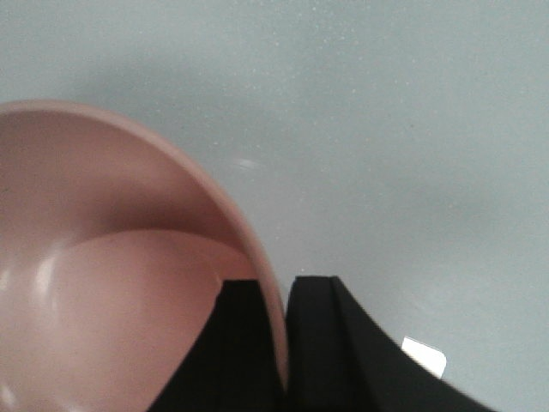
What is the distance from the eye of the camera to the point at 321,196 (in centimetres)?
17.8

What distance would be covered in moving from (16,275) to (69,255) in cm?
1.9

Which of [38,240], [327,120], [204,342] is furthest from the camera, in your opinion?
[327,120]

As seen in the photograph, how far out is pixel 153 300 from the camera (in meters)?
0.164

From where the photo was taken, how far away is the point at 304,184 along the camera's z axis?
0.587 ft

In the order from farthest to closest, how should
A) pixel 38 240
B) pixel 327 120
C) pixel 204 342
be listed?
1. pixel 327 120
2. pixel 38 240
3. pixel 204 342

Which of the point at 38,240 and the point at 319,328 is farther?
the point at 38,240

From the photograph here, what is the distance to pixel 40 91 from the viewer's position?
7.87 inches

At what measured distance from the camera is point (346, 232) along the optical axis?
177 mm

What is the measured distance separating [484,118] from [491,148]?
0.012 meters

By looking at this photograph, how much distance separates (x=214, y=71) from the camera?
185 mm

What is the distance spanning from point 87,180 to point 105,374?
72 mm

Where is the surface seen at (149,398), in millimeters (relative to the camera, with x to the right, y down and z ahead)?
(-44, 72, 152)

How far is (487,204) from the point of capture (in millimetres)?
170

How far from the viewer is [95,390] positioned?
0.504 feet

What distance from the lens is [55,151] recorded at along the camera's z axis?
13.3 centimetres

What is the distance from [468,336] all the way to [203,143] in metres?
0.135

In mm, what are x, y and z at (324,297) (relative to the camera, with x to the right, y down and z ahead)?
(13, 25, 104)

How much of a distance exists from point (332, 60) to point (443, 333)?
0.121m

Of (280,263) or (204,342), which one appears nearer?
(204,342)

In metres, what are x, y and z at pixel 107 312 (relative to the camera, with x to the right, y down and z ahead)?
(-0.063, 0.045, 0.163)

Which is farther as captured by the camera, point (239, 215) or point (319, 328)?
point (239, 215)

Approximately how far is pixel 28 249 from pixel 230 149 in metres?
0.086
